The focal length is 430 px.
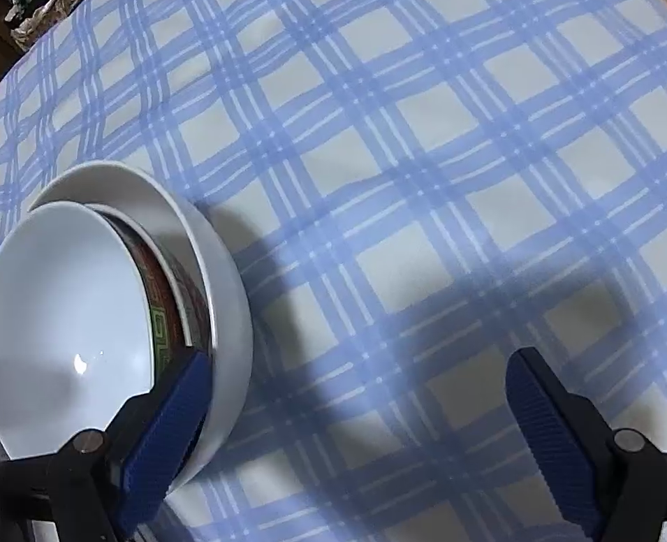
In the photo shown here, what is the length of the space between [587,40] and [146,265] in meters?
0.23

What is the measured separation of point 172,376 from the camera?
0.09 m

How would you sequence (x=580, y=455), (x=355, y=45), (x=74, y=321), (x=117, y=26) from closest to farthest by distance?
(x=580, y=455) → (x=74, y=321) → (x=355, y=45) → (x=117, y=26)

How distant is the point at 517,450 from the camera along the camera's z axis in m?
0.14

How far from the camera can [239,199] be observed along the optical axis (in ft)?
0.64

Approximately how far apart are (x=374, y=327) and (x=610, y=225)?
4.22 inches

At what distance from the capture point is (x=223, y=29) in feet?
0.77

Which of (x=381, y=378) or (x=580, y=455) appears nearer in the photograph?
(x=580, y=455)

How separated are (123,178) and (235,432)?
0.12m

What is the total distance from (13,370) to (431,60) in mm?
245

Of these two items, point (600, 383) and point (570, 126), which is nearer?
point (600, 383)

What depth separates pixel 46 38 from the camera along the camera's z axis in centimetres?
30.5

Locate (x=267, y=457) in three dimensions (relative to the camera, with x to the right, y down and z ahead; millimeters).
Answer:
(-29, 81, 172)

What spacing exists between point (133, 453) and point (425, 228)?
0.14 meters

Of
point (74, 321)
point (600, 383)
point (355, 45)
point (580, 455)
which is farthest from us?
point (355, 45)

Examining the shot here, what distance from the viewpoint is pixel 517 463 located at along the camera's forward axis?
137mm

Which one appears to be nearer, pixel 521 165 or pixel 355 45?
pixel 521 165

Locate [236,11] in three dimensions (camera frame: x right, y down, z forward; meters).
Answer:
(-0.066, -0.165, 0.237)

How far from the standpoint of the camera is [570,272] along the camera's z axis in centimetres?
15.1

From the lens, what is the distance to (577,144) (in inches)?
6.50

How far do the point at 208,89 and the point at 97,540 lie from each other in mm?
227

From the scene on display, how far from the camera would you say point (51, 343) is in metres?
0.16

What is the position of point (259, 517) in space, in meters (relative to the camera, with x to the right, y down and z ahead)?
(-0.034, 0.109, 0.166)
